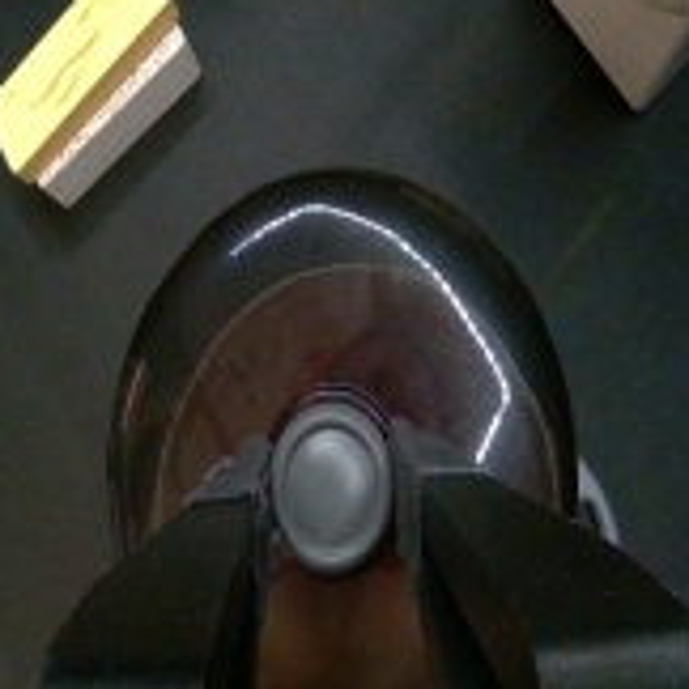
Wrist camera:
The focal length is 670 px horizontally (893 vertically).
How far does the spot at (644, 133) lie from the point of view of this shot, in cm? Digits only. 26.2
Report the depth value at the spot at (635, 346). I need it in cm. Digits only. 25.1
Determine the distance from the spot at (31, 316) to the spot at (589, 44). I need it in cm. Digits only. 24.0
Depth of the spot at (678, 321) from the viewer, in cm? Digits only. 25.0
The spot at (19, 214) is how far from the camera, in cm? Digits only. 28.6
